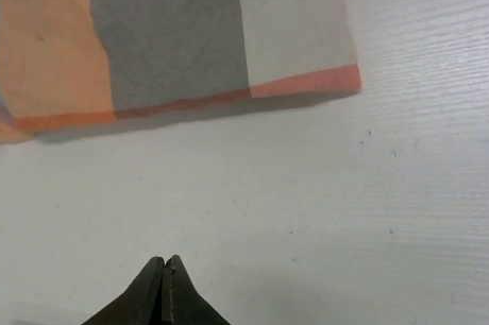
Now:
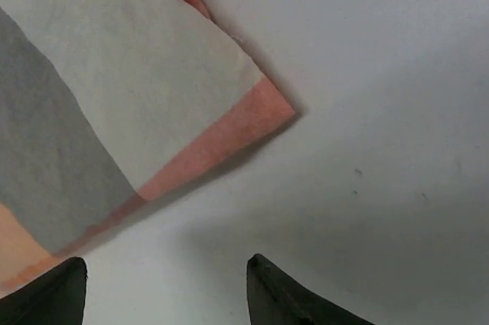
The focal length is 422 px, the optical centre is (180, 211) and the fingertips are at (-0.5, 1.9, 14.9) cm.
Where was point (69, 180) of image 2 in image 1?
[199, 61]
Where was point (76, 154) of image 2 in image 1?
[219, 47]
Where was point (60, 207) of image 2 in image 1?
[171, 76]
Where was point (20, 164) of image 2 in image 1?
[165, 34]
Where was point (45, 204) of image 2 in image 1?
[158, 69]
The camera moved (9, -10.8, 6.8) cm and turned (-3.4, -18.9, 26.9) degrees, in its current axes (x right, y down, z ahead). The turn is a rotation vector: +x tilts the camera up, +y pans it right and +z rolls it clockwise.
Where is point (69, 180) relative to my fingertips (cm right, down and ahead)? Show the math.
Match in image 1: (199, 61)
Lens distortion: small
With the camera's turn undone = (199, 61) rotated by (3.4, 18.9, -26.9) degrees = (259, 0)
Shift in x = 259 − 69 = 190 px
Pixels from centre = 259 − 180 = 79 px
Depth = (focal length × move right − pixels from centre × move ahead) ÷ shift = (422 × 9 − 79 × 6.8) ÷ 190 = (3798 − 537.2) ÷ 190 = 3260.8 ÷ 190 = 17.2 cm
Right of the camera = (x − centre x) × depth ÷ focal length = (69 − 180) × 17.2 ÷ 422 = -4.5 cm
Down from the camera = (y − centre y) × depth ÷ focal length = (180 − 211) × 17.2 ÷ 422 = -1.3 cm
From the fingertips = (right, down, depth) − fingertips = (-4.5, -1.3, 17.2) − (-0.5, 1.9, 14.9) = (-4.0, -3.2, 2.3) cm
If I closed now, would that point be between the fingertips? no
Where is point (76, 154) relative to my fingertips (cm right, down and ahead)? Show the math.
Match in image 1: (219, 47)
Lens distortion: small
With the camera's turn undone = (219, 47) rotated by (3.4, 18.9, -26.9) degrees = (271, -26)
Shift in x = 271 − 76 = 195 px
Pixels from centre = 271 − 180 = 91 px
Depth = (focal length × move right − pixels from centre × move ahead) ÷ shift = (422 × 9 − 91 × 6.8) ÷ 195 = (3798 − 618.8) ÷ 195 = 3179.2 ÷ 195 = 16.3 cm
Right of the camera = (x − centre x) × depth ÷ focal length = (76 − 180) × 16.3 ÷ 422 = -4.0 cm
Down from the camera = (y − centre y) × depth ÷ focal length = (154 − 211) × 16.3 ÷ 422 = -2.2 cm
From the fingertips = (right, down, depth) − fingertips = (-4.0, -2.2, 16.3) − (-0.5, 1.9, 14.9) = (-3.5, -4.1, 1.4) cm
If I closed now, would that point be between the fingertips? no
